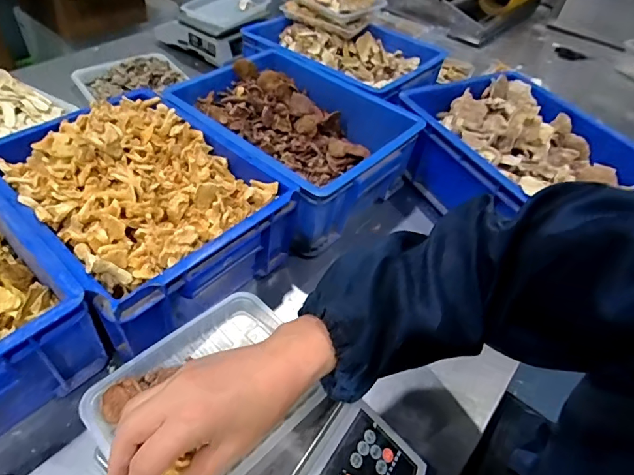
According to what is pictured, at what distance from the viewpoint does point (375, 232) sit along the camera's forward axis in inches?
26.23

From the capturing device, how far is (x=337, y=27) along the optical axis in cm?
86.9

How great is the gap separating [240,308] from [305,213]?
0.19m

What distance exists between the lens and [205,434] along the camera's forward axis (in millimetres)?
257

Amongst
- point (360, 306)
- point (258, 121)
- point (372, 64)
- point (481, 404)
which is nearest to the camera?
point (360, 306)

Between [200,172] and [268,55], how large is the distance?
35.8 cm

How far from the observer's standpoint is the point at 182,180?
539mm

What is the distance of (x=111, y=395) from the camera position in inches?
13.41

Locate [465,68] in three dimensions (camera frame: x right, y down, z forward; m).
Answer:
(0.350, -0.403, 1.042)

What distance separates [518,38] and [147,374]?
1.39 meters

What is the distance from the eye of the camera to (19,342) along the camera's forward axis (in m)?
0.34

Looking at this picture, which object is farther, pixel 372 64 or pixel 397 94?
pixel 372 64

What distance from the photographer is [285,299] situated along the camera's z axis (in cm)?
55.6

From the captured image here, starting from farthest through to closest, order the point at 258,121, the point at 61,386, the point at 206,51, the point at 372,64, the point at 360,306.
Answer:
the point at 206,51 → the point at 372,64 → the point at 258,121 → the point at 61,386 → the point at 360,306

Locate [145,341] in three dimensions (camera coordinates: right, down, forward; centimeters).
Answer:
(-18.1, 11.0, 44.0)

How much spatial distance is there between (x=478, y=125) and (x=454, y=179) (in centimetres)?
11.6

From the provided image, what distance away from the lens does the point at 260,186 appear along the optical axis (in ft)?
1.77

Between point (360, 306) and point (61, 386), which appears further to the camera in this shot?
point (61, 386)

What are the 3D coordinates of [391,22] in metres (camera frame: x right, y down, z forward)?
(0.203, -0.594, 1.195)

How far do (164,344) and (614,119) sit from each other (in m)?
1.08

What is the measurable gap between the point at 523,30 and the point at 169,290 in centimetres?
135.5

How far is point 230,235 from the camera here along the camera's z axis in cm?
45.9

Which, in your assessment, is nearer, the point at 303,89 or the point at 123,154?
the point at 123,154
